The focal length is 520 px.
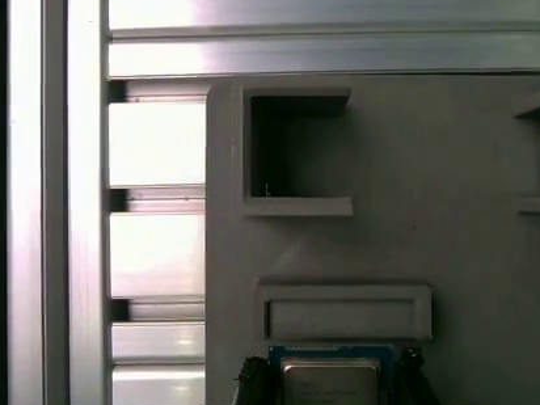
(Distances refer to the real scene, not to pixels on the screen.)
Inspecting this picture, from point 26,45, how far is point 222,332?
126 millimetres

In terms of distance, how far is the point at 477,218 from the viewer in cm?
17.6

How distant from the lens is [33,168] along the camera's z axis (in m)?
0.192

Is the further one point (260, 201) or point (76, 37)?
point (76, 37)

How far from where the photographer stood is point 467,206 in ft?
0.579

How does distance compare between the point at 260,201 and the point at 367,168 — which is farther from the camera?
the point at 367,168

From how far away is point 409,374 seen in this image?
5.83 inches

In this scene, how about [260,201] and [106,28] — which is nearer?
[260,201]

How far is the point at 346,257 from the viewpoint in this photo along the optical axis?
18.0cm

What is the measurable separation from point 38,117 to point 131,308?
78 millimetres

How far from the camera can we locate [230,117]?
182 millimetres

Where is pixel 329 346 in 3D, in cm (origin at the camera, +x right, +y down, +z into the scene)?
(1.8, 4.3, 15.9)

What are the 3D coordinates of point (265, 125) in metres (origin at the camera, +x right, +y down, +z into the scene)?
(-0.001, -0.026, 0.176)

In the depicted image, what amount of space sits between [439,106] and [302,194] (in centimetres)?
5.7

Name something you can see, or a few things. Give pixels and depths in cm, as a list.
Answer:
- grey moulded plastic tray (472,248): 17.7 cm
- low raised rectangular block (344,312): 17.0 cm

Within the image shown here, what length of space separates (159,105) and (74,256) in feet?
0.206

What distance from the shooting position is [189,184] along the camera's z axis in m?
0.190

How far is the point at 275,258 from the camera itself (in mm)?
181
